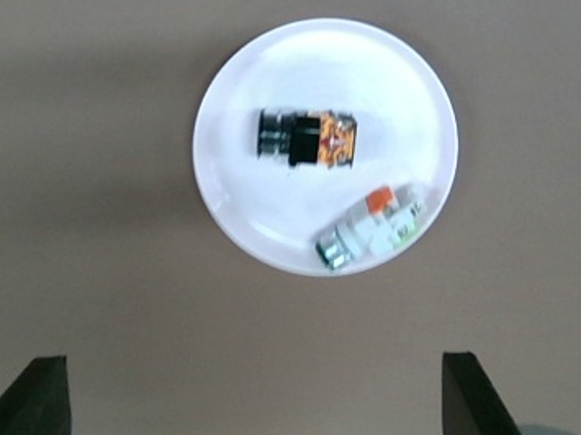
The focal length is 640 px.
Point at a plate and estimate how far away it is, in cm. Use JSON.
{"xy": [337, 66], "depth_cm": 44.1}
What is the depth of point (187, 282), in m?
0.482
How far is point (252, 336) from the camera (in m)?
0.492
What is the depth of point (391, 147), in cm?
45.5
